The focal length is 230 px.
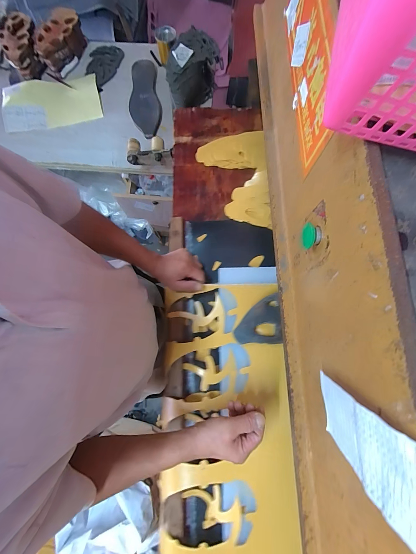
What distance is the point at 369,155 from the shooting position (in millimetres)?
246

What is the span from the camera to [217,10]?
1694 millimetres

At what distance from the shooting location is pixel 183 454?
37.7 cm

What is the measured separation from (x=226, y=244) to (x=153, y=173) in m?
0.452

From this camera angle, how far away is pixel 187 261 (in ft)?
1.784

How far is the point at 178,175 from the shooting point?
2.251 feet

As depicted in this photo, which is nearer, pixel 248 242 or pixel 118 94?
pixel 248 242

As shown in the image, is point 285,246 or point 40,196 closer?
point 40,196

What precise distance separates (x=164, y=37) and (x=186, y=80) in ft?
1.046

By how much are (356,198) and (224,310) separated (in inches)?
13.94

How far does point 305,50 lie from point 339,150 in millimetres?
230

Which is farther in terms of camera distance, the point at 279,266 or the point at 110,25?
the point at 110,25

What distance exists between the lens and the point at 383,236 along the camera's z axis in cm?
22.4

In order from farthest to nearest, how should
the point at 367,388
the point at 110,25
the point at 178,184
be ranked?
the point at 110,25
the point at 178,184
the point at 367,388

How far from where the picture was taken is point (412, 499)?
7.42 inches

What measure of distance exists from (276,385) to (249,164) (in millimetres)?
574

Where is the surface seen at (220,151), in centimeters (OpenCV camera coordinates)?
(3.7, -35.6, 67.3)

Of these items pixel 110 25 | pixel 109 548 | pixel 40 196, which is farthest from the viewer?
pixel 110 25

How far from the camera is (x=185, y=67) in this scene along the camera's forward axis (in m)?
0.771

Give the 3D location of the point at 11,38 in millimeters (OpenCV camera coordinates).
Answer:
(-724, -878, 891)

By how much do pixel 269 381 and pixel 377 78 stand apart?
509 millimetres

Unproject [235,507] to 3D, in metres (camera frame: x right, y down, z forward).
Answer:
(0.056, 0.469, 0.463)

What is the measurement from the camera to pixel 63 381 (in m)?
0.245
